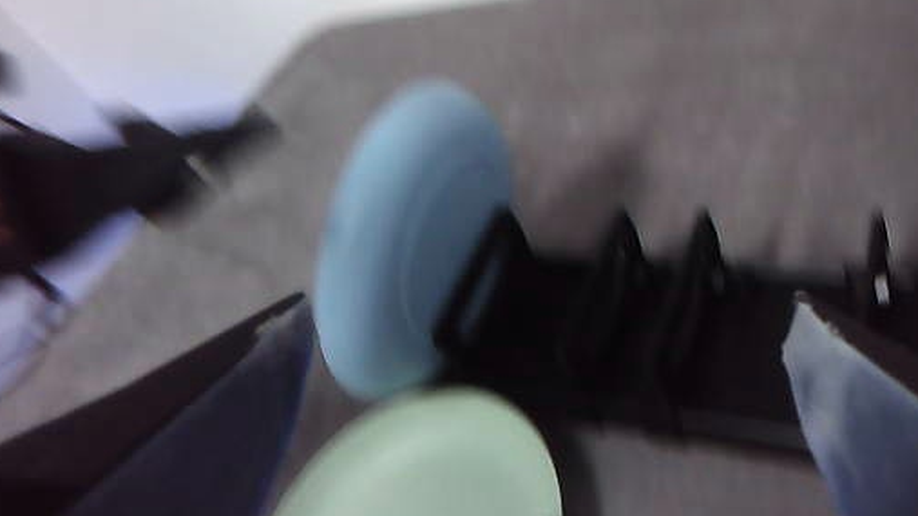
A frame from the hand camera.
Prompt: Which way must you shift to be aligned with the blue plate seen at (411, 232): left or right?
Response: left

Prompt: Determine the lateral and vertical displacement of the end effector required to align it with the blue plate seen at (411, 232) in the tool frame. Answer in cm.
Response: 7.7 left, 12.9 down

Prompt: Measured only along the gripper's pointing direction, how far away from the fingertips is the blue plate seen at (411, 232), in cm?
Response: 28.9

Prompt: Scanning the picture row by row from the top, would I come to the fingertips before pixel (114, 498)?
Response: yes

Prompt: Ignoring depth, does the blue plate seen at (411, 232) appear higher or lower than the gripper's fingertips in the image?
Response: higher

